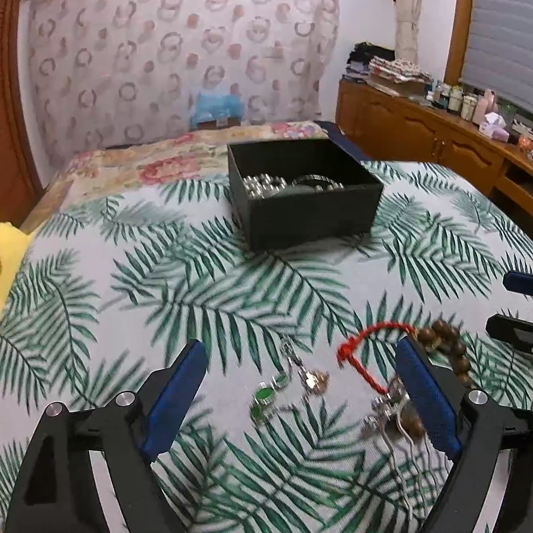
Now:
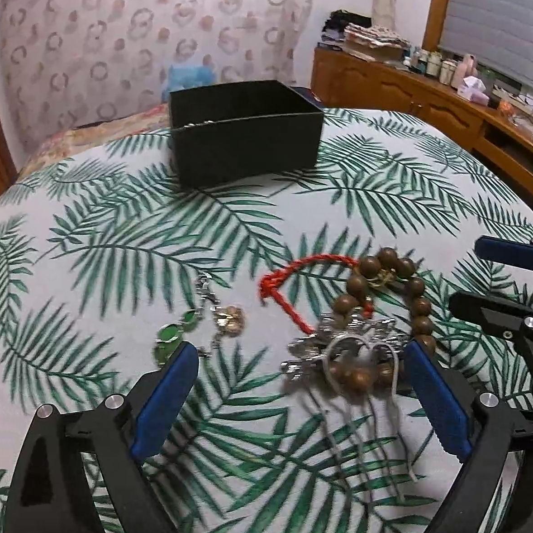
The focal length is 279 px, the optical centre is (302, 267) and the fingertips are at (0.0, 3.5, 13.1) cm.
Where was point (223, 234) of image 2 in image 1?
[298, 300]
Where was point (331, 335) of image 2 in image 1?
[401, 394]
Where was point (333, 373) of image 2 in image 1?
[402, 422]
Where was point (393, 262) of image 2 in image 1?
[444, 331]
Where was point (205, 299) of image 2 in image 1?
[291, 363]
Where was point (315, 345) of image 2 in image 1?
[388, 402]
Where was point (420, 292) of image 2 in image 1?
[462, 353]
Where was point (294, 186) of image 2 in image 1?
[354, 252]
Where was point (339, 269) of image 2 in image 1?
[398, 334]
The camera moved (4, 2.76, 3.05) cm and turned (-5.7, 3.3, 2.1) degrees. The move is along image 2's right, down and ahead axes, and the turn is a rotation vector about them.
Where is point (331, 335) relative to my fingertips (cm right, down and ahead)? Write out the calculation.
Match in image 1: (401, 394)
Lens distortion: too large to triangulate
Depth by eye ≈ 12.5 cm
Right of the camera = (x − centre x) × depth / focal length = (331 − 302) × 12.5 / 279 = 1.3 cm
Down from the camera = (y − centre y) × depth / focal length = (335 − 267) × 12.5 / 279 = 3.0 cm
From the fingertips = (right, down, depth) − fingertips = (1.3, 3.0, 12.5) − (0.0, 3.5, 13.1) = (1.3, -0.5, -0.6) cm
Between the fingers? yes
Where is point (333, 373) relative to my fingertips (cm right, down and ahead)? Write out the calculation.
Match in image 1: (402, 422)
Lens distortion: too large to triangulate
Depth by eye ≈ 12.2 cm
Right of the camera ≈ 1.5 cm
Down from the camera ≈ 4.9 cm
From the fingertips = (right, down, depth) − fingertips = (1.5, 4.9, 12.2) − (0.0, 3.5, 13.1) = (1.5, 1.4, -0.9) cm
Between the fingers? maybe
